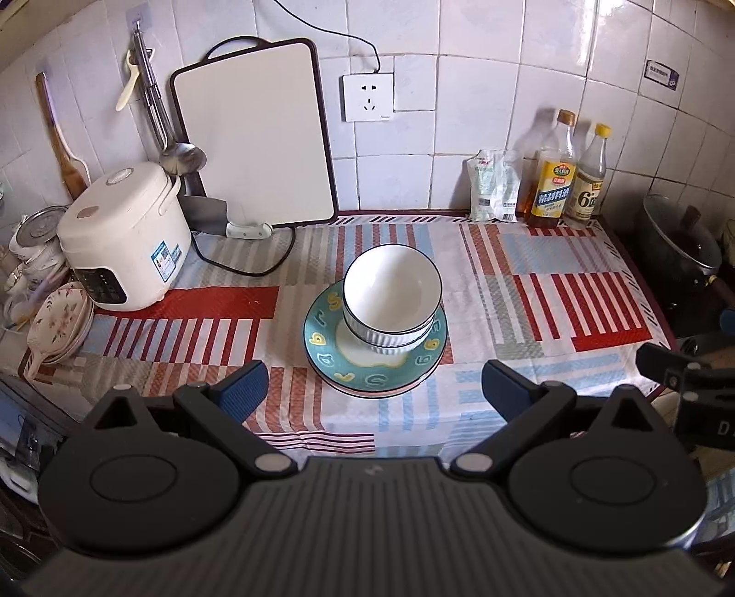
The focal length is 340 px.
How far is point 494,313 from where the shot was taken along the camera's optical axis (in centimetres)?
52.8

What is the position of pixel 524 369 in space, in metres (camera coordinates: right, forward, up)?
(0.225, 0.456, -0.126)

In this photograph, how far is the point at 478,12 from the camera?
0.412 meters

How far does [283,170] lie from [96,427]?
603 millimetres

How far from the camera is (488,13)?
0.411m

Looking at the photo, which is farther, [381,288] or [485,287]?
[485,287]

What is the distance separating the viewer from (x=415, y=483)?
0.054 m

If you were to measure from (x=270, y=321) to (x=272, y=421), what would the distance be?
168mm

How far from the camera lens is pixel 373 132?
594 millimetres

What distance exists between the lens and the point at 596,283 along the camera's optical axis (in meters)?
0.563

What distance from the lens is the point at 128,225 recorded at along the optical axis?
1.449 feet

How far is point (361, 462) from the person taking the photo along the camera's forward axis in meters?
0.061

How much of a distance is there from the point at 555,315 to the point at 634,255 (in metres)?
0.330

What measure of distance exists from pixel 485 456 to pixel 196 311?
0.594 meters

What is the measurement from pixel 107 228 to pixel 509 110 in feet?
2.377

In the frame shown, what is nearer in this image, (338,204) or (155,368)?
(155,368)

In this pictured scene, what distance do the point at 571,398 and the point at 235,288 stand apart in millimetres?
586

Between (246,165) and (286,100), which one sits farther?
(246,165)

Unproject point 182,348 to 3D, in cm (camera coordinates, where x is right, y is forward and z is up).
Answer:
(-31.3, 50.1, -10.8)

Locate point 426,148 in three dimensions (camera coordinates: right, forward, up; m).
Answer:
(0.107, 0.619, 0.260)

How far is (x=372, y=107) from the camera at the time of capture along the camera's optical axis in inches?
21.68
